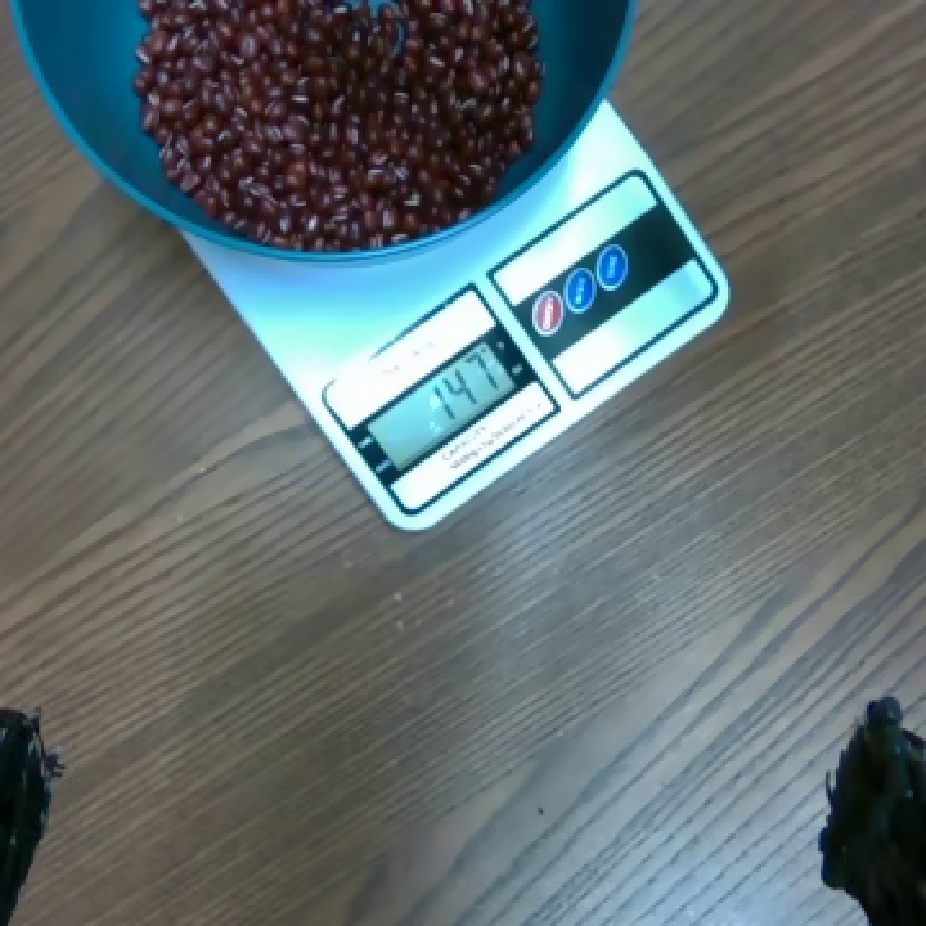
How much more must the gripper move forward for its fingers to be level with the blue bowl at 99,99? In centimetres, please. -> 19.7 cm
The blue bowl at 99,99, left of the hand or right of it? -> Left
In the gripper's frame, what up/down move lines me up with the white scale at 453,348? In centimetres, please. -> 2.2 cm down
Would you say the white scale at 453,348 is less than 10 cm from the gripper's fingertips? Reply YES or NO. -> NO
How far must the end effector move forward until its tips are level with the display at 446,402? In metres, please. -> 0.211 m
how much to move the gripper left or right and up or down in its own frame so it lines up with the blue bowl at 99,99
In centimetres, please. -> 10.5 cm left / 6.2 cm up
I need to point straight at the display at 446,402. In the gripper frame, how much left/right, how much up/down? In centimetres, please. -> 0.3 cm left / 4.0 cm down
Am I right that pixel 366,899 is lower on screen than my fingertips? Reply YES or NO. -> YES
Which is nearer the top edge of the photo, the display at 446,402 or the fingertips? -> The display at 446,402
